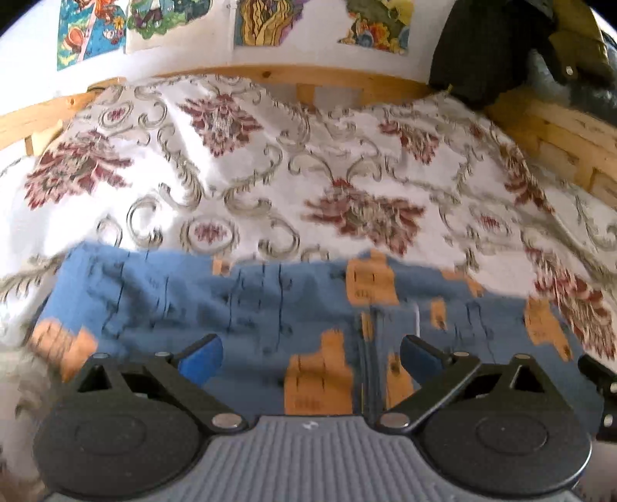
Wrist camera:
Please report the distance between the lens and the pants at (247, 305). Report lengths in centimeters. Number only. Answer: 20.3
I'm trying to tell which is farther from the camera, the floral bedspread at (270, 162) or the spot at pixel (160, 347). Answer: floral bedspread at (270, 162)
